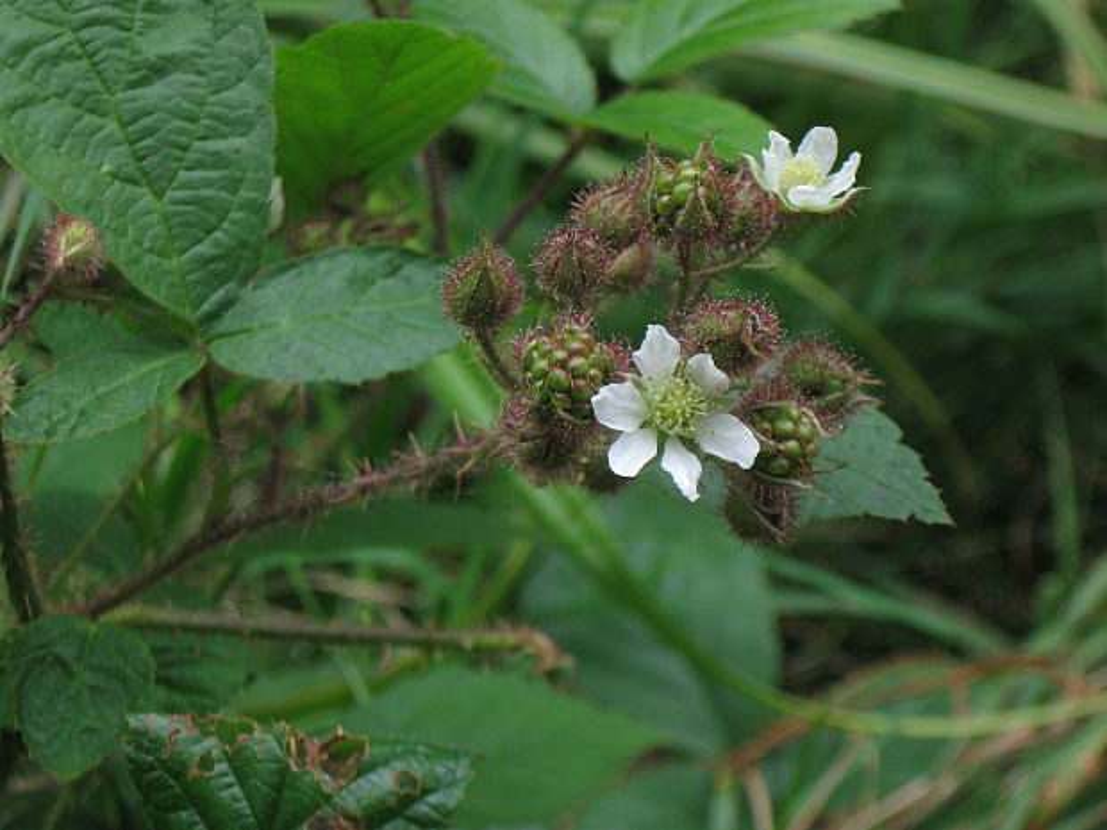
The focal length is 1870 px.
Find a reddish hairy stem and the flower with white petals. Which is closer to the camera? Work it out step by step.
Reddish hairy stem: at (300, 511), depth: about 25.4 cm
Flower with white petals: at (672, 415), depth: about 22.7 cm
Compare the depths: 22.7 < 25.4
Answer: flower with white petals
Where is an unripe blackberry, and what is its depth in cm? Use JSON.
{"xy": [732, 334], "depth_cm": 22.9}
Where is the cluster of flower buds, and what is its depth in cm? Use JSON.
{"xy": [690, 366], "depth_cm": 22.5}
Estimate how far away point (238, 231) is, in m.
0.242
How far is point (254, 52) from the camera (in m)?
0.238
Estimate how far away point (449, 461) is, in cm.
24.9
